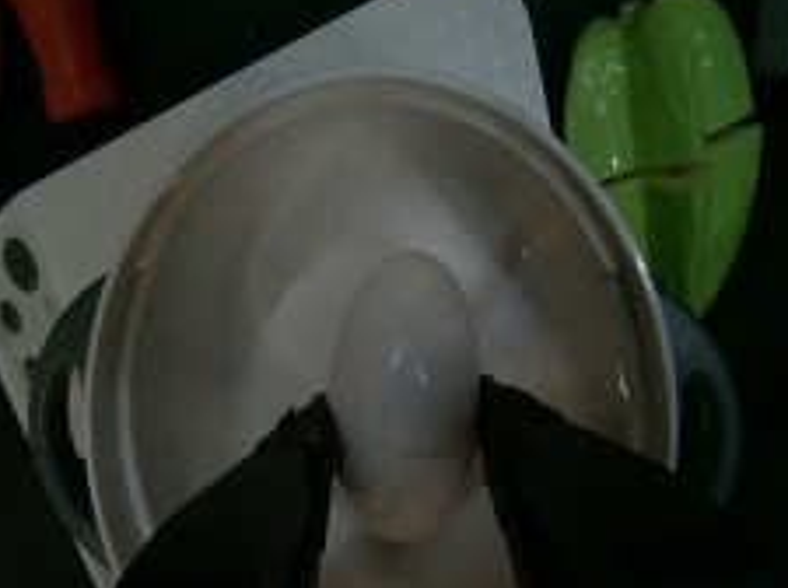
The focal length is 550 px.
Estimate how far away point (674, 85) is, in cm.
13.6
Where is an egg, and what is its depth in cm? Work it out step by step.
Position in the image: (408, 393)
Opposite edges: (327, 397), (478, 397)
Span in pixels = 478 - 327 = 151 px
Real span ≈ 3.5 cm
Distance = focal length · real span / span in pixels = 550 · 3.5 / 151 = 12.7 cm
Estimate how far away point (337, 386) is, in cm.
12.9
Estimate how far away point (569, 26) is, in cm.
16.8
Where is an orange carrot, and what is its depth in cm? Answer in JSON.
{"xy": [40, 8], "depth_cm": 14.4}
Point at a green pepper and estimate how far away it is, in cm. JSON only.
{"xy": [670, 113], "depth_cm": 13.9}
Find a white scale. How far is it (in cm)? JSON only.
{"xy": [495, 22], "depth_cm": 14.3}
